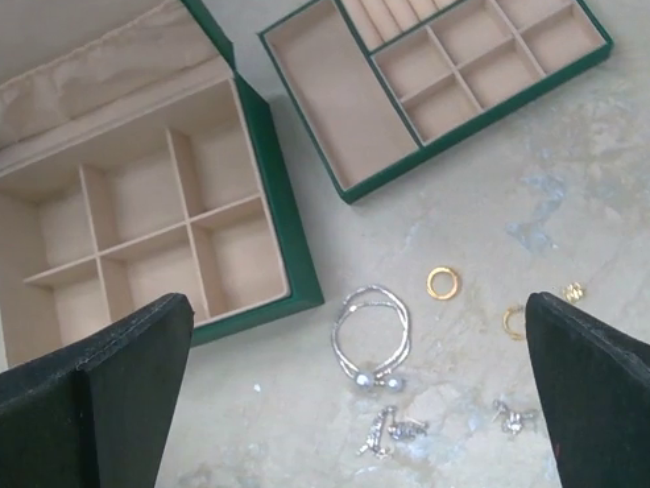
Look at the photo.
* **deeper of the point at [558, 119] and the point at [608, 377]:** point at [558, 119]
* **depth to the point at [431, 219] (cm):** 41
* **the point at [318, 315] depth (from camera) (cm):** 43
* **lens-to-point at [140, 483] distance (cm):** 12
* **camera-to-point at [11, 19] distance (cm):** 37
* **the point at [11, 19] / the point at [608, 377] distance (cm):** 40
